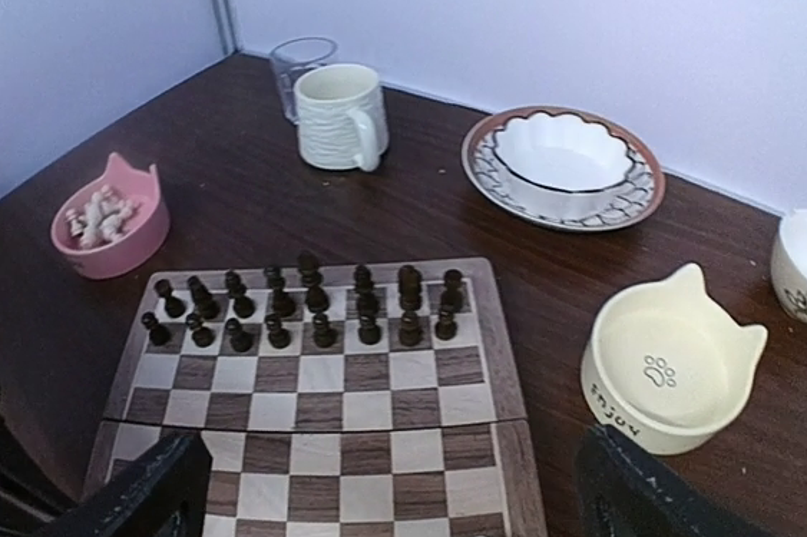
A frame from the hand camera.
### Along the approach axis only, how far from the fingertips to the pawn located at 159,334, in millimetres?
199

### what's the side-to-side gap from the fingers to the board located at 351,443
Answer in millimetres. Use signs: + is left.
22

### How far in front of the end effector tip, along its axis, is the pink bowl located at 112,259, in millimetres?
286

### In order to align with the pink bowl, should the arm translate left or right?
left

